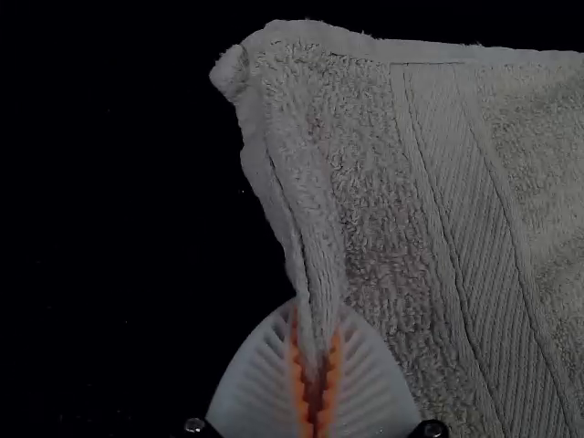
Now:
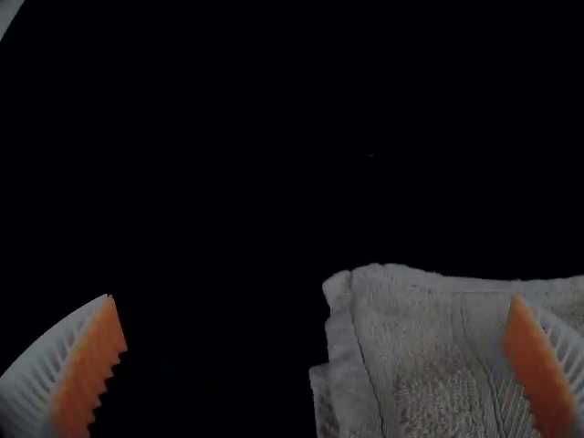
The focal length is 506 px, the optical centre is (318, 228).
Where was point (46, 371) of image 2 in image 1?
on the gripper
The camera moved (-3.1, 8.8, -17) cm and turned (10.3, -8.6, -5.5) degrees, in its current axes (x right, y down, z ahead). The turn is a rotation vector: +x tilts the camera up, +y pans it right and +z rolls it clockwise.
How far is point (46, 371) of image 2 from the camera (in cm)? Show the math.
Match in image 1: it moves with the camera, so can't triangulate
Estimated depth ≈ 9.0 cm
